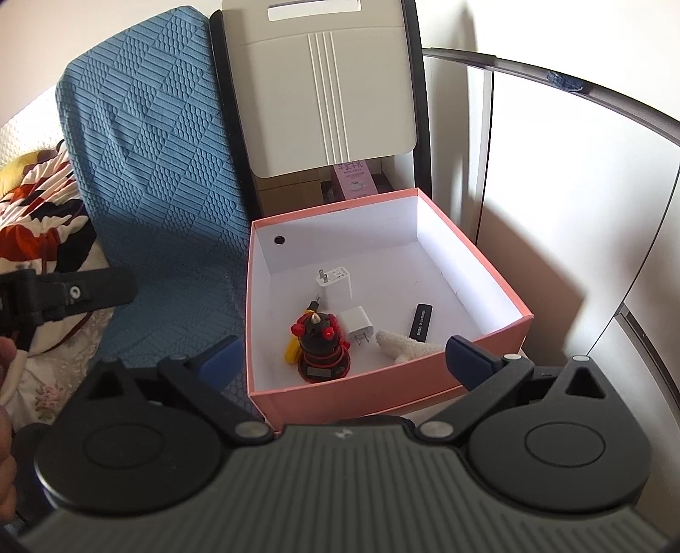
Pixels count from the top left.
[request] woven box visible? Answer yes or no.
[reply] no
[request] How far does the spot at (250, 87) lie from the point of view of this shot? Report lengths in inches.
[reply] 17.4 inches
[request] What's the camera's distance to the spot at (249, 487)? Report lengths in inches.
[reply] 1.6 inches
